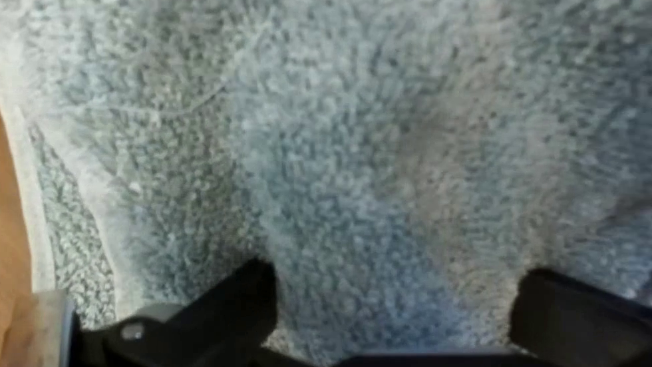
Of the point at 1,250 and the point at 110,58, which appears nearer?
the point at 110,58

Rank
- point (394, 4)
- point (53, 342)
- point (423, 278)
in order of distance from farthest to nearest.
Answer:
point (423, 278) → point (394, 4) → point (53, 342)

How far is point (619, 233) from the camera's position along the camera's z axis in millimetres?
135

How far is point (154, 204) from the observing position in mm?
132

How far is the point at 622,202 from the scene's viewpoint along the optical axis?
0.429 feet

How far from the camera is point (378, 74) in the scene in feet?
0.385

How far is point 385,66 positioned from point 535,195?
5.4 cm

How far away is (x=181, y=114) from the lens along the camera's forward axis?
4.86 inches

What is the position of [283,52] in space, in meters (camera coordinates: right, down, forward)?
(-0.010, -0.032, 0.118)

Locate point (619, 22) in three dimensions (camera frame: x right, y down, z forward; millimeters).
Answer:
(66, -36, 115)

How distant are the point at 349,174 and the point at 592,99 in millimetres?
61

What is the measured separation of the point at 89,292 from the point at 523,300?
0.422 ft

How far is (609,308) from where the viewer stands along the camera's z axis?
115mm

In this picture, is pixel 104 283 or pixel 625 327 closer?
pixel 625 327

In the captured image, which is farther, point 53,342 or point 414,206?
point 414,206

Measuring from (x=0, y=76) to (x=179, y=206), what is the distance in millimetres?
56

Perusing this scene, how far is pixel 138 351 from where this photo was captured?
0.302 feet

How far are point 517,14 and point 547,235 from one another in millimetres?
61

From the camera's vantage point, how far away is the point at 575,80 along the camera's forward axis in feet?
0.392

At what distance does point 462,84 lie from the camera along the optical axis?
0.121 m

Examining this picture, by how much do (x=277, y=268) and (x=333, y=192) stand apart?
1.18 inches

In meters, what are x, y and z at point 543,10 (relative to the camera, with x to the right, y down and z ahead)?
(0.049, -0.039, 0.115)

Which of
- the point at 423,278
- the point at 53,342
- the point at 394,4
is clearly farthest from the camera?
the point at 423,278
